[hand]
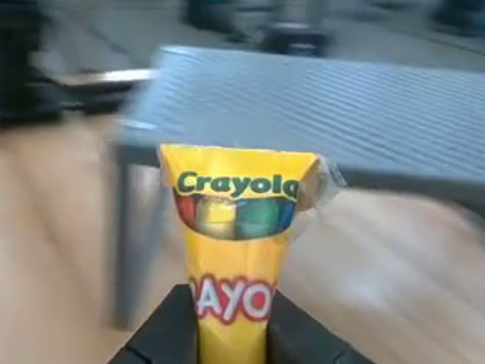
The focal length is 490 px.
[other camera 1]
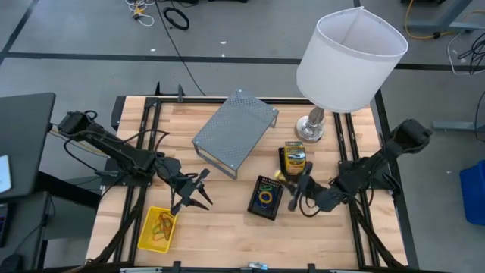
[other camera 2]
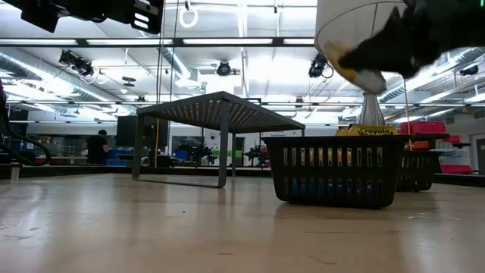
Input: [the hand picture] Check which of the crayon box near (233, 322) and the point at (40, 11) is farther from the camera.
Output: the point at (40, 11)
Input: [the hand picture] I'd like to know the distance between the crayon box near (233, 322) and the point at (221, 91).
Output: 10.5 inches
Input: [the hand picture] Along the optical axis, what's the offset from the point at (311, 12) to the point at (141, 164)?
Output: -175.6 inches
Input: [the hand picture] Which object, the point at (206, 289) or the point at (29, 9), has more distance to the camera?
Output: the point at (29, 9)
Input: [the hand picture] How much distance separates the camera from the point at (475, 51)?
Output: 153.3 inches
